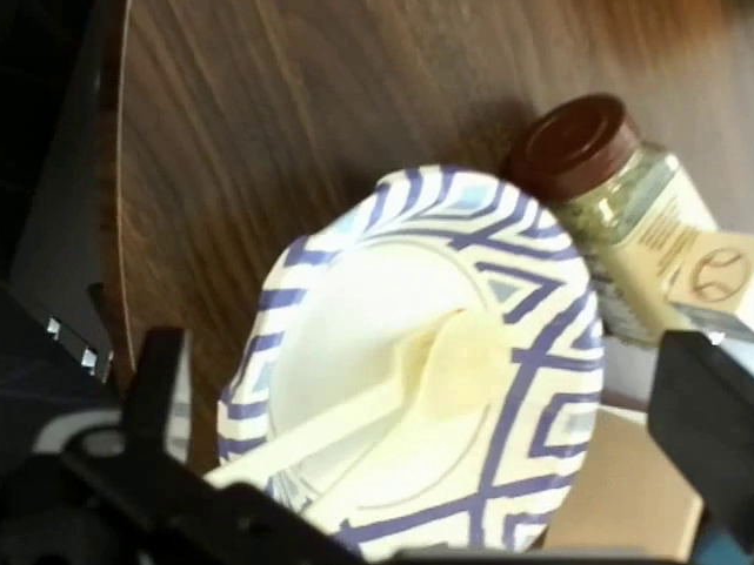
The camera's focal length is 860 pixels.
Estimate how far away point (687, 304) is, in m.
0.31
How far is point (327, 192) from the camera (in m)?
0.30
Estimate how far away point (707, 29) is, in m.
0.36
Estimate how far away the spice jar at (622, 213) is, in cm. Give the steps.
True span ≈ 7.6 cm
Edges: (554, 109), (669, 285)
Apparent span = √((669 - 554)² + (285 - 109)²) = 210 px
Depth = focal length · true span / apparent span = 860 · 7.6 / 210 = 31.1 cm
